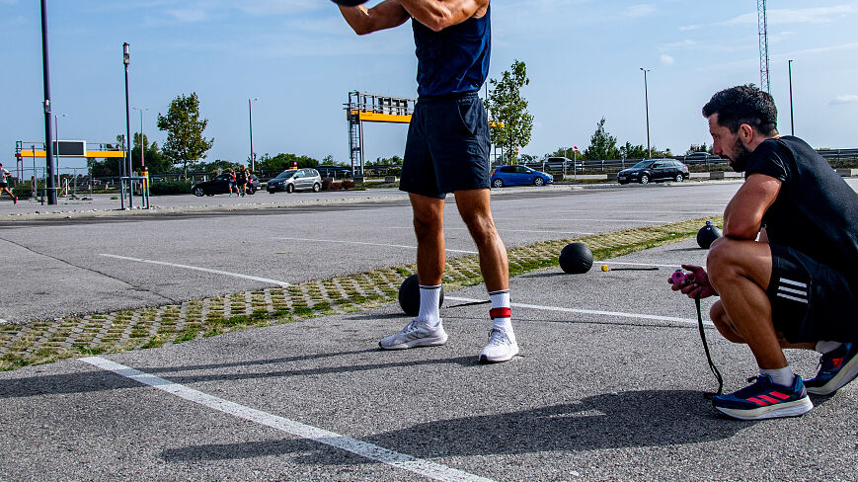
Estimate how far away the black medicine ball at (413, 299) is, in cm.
537.1
